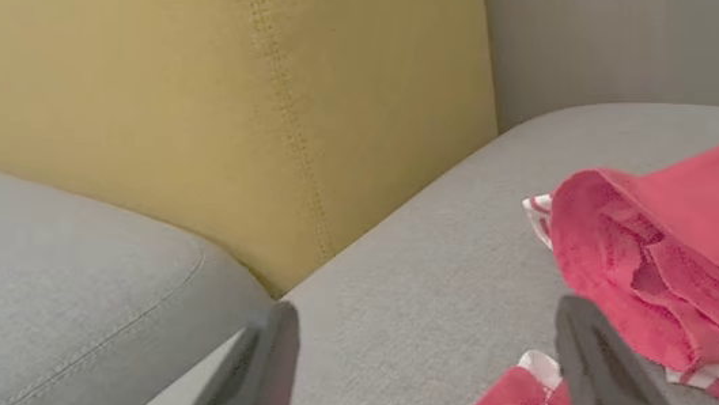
Query: Now find how far the yellow backrest at column 163, row 15 is from point column 616, row 185.
(A) 2.798 metres
(B) 0.391 metres
(C) 0.754 metres
(D) 1.453 metres
Result: (B)
Query: Estimate the true distance between point column 522, row 245 and point column 587, row 385.
(A) 0.453 metres
(B) 0.314 metres
Result: (B)
Query: Does the yellow backrest at column 163, row 15 or point column 616, row 185 sit farther from the camera?
(A) the yellow backrest at column 163, row 15
(B) point column 616, row 185
Result: (A)
Query: So which is further, point column 587, row 385 or point column 45, row 277?
(A) point column 45, row 277
(B) point column 587, row 385
Result: (A)
Query: depth from camera for point column 121, row 302
(A) 0.518 metres
(B) 0.261 metres
Result: (A)
